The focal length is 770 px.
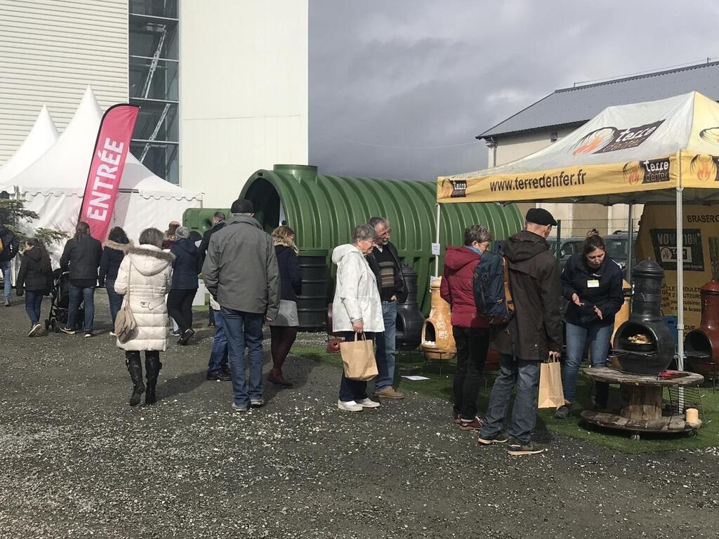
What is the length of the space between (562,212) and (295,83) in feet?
42.0

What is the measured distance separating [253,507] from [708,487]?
3.05 metres

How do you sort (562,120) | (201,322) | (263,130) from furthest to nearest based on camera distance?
(562,120) → (263,130) → (201,322)

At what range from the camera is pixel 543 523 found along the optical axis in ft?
14.6

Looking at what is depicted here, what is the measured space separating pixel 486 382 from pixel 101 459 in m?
4.32

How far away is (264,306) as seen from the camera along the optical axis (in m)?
7.11

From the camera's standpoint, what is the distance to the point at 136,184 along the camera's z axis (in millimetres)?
20547

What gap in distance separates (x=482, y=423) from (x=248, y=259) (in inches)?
100

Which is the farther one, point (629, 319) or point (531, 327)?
point (629, 319)

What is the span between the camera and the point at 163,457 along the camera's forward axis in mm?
5664

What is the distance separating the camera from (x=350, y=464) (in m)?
5.55

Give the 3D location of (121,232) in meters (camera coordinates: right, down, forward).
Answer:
(-3.27, -0.51, 10.55)

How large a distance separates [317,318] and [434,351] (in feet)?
12.8

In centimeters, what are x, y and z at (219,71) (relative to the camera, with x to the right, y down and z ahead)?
(-546, -770, 2984)

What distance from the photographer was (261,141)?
96.8ft

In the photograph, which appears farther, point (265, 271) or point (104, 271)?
point (104, 271)

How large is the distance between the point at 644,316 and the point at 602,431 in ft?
3.47

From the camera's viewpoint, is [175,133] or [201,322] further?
[175,133]

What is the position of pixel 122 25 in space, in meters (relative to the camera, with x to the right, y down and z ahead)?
(-9.20, -9.47, 29.75)

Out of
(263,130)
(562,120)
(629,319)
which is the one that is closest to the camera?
(629,319)

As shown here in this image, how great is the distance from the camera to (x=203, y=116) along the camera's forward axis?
1174 inches

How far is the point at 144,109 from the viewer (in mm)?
31141

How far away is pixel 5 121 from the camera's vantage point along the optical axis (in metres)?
27.9
